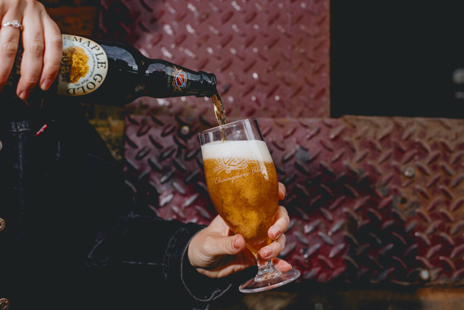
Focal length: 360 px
<question>I need the width of the bottle label seen at column 81, row 66. (in inches) Number only.</question>
<answer>2.3</answer>
<question>Camera-to-jacket cuff seen at column 188, row 271 range, in inches? Number only.</question>
<answer>16.3</answer>
<question>How far from the camera would you say the glass base seen at column 269, row 282 is, in inches? Number only.</question>
<answer>14.1</answer>
<question>how long the glass base seen at column 269, row 282 is, in inches? Number only.</question>
<answer>2.4</answer>
